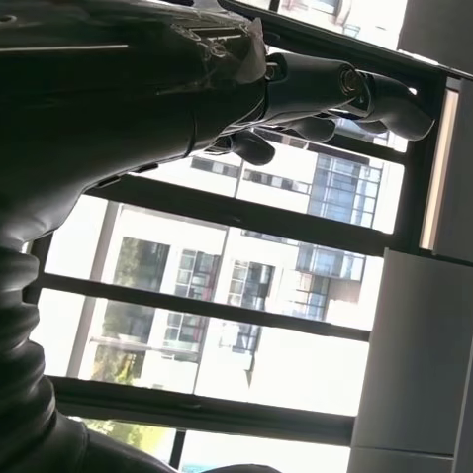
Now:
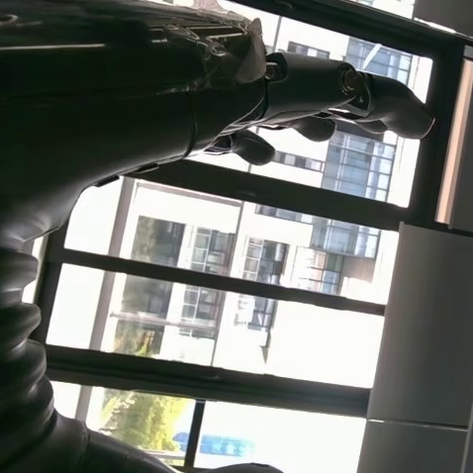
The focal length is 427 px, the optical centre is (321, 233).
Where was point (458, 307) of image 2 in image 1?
[443, 333]
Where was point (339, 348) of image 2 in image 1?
[324, 375]
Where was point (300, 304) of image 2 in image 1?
[284, 330]
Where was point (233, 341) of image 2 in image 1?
[216, 365]
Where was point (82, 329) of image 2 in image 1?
[60, 356]
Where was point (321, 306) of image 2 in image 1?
[305, 332]
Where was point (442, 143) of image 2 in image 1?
[426, 171]
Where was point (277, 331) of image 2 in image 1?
[262, 355]
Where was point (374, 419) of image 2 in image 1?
[359, 447]
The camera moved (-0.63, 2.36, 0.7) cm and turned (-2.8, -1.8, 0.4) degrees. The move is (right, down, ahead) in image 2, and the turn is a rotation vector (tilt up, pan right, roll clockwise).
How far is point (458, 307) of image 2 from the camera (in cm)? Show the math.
In image 1: (443, 333)
Lens distortion: small
Without the rotation = (443, 333) rotated by (2.8, 1.8, -0.4) degrees = (457, 311)
Disparity in y = 311 − 307 = 4 px, too small to triangulate
Depth ≈ 222.0 cm
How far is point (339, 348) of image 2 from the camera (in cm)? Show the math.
In image 1: (324, 375)
Lens distortion: small
Without the rotation = (324, 375) rotated by (2.8, 1.8, -0.4) degrees = (338, 352)
Disparity in y = 352 − 348 = 4 px, too small to triangulate
Depth ≈ 230.5 cm
